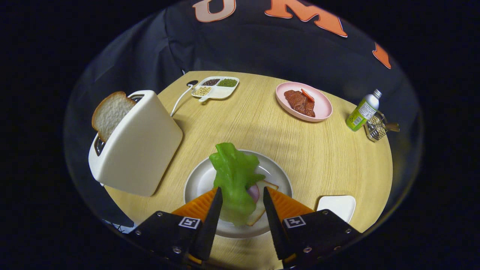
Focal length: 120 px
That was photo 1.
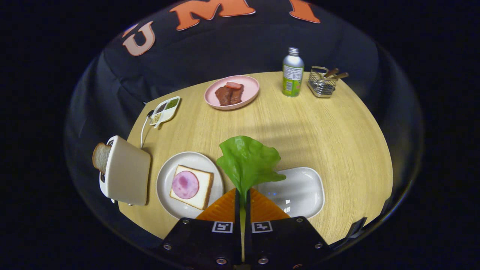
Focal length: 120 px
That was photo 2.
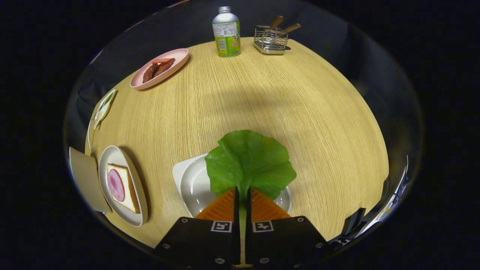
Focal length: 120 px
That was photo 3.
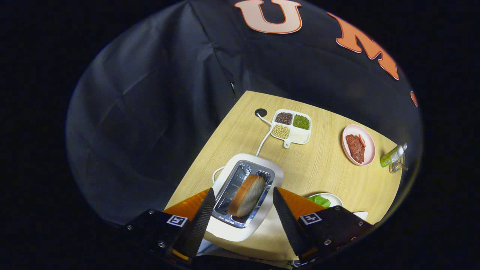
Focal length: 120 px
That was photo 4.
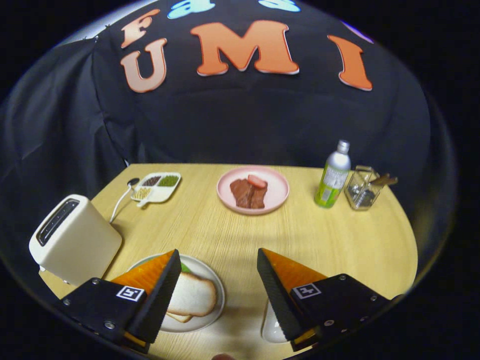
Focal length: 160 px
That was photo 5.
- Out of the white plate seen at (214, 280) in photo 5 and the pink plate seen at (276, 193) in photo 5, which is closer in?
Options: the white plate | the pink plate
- the white plate
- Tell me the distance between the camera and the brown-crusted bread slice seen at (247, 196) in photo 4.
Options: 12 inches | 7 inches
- 7 inches
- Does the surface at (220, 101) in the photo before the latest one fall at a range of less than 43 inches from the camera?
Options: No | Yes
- Yes
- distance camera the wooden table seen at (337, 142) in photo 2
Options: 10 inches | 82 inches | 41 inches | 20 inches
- 10 inches
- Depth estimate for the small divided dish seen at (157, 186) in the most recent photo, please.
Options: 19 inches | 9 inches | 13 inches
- 19 inches
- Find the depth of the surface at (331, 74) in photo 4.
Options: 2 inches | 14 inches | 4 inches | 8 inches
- 14 inches
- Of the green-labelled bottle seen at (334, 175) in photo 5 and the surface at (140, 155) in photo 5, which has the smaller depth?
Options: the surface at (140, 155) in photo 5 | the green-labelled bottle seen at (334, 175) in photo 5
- the green-labelled bottle seen at (334, 175) in photo 5
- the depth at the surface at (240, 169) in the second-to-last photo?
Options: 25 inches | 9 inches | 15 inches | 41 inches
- 9 inches
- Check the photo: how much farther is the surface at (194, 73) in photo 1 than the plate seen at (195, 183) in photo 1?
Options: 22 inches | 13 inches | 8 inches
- 13 inches
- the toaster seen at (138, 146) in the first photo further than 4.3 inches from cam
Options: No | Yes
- Yes
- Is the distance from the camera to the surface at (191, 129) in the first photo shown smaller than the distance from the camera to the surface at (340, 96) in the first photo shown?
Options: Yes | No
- Yes
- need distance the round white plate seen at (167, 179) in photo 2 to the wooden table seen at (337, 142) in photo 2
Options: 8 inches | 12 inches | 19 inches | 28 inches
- 19 inches
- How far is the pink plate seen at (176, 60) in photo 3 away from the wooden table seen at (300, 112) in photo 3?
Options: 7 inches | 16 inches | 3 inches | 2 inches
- 16 inches
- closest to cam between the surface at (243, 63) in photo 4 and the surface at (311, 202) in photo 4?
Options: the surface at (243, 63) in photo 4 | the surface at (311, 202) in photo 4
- the surface at (311, 202) in photo 4
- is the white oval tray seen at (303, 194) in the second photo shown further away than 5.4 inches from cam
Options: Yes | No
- Yes
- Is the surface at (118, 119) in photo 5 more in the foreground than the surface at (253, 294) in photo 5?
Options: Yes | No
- No
